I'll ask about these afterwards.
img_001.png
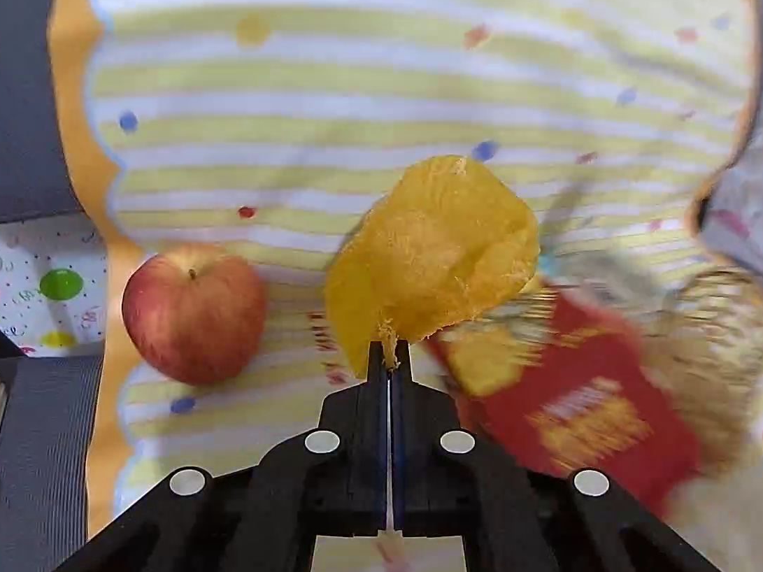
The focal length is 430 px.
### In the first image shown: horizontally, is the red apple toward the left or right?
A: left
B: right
A

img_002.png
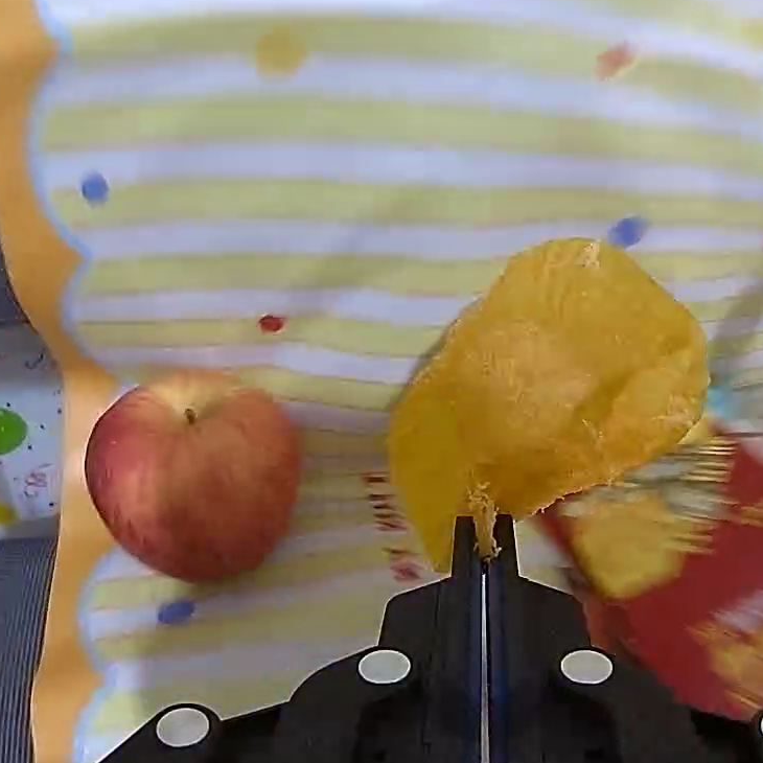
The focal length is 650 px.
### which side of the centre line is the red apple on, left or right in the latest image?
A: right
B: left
B

